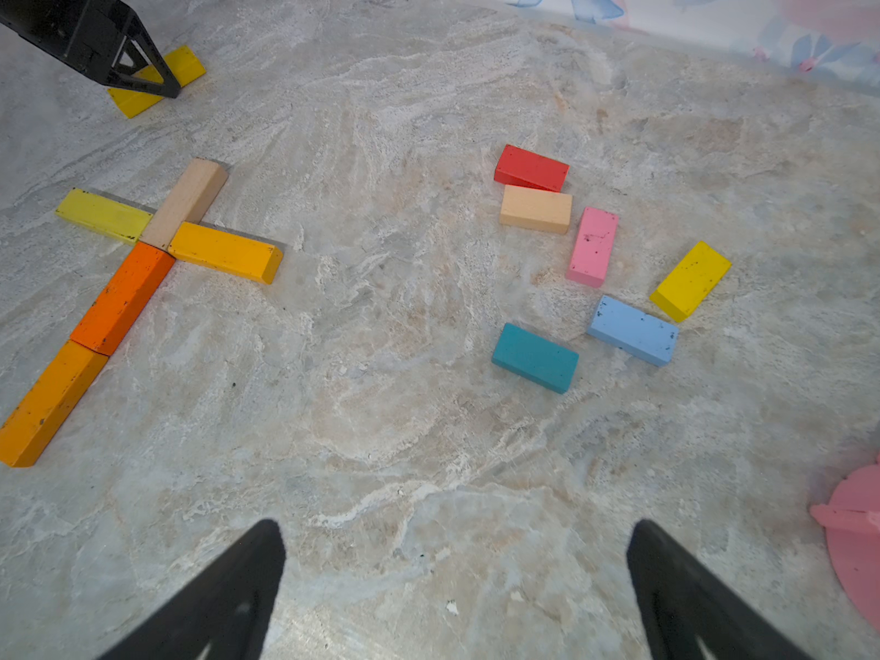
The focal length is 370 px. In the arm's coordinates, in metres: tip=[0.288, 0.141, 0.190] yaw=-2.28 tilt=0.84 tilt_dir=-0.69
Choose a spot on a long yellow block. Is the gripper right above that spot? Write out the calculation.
Long yellow block: at (22, 438)
Going straight down, the gripper lands at: (465, 507)
Gap right in the picture ≈ -0.321 m
Gap up in the picture ≈ 0.039 m
Picture right, in the arm's axes = (cos(yaw), sin(yaw)) = (cos(-2.28), sin(-2.28)) = (-0.651, -0.759)
Picture up, in the arm's axes = (-sin(yaw), cos(yaw)) = (0.759, -0.651)
Move = gap right * picture right + gap up * picture up = -0.321 * (-0.651, -0.759) + 0.039 * (0.759, -0.651) = (0.239, 0.218) m
New position = tip + move = (0.288, 0.141) + (0.239, 0.218) = (0.527, 0.359) m
Distance to move = sqrt(0.239^2 + 0.218^2) = 0.323 m
Lined up (within 0.02 m)? 0.323 >= 0.02, so no
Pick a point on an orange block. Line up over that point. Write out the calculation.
Orange block: at (110, 317)
Going straight down, the gripper lands at: (465, 507)
Gap right in the picture ≈ -0.284 m
Gap up in the picture ≈ 0.127 m
Picture right, in the arm's axes = (cos(yaw), sin(yaw)) = (cos(-2.28), sin(-2.28)) = (-0.651, -0.759)
Picture up, in the arm's axes = (-sin(yaw), cos(yaw)) = (0.759, -0.651)
Move = gap right * picture right + gap up * picture up = -0.284 * (-0.651, -0.759) + 0.127 * (0.759, -0.651) = (0.281, 0.133) m
New position = tip + move = (0.288, 0.141) + (0.281, 0.133) = (0.569, 0.274) m
Distance to move = sqrt(0.281^2 + 0.133^2) = 0.311 m
Already lined up (within 0.02 m)? 0.311 >= 0.02, so no
